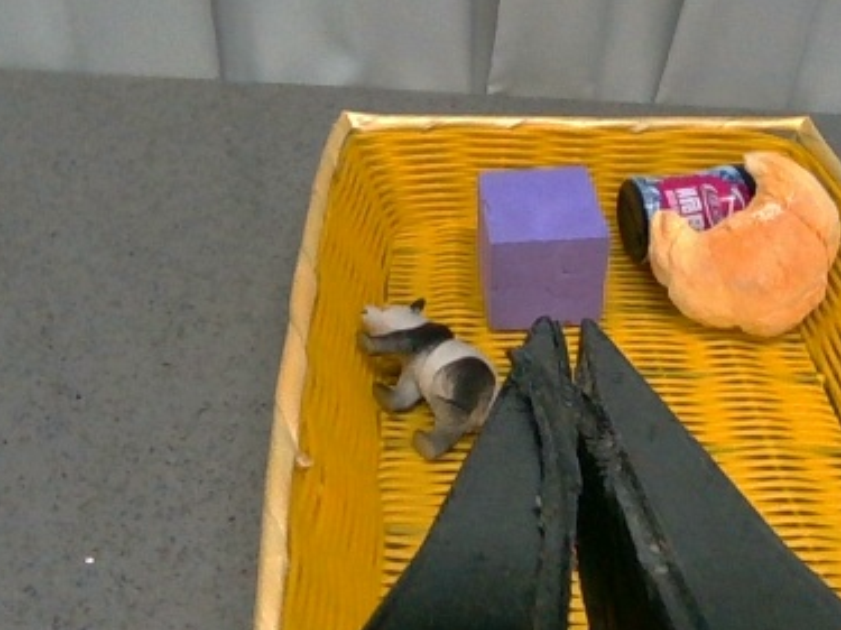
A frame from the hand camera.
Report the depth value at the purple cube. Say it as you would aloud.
Forty-two centimetres
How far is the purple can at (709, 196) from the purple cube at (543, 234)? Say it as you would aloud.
Eleven centimetres
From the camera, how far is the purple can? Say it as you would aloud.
Forty-seven centimetres
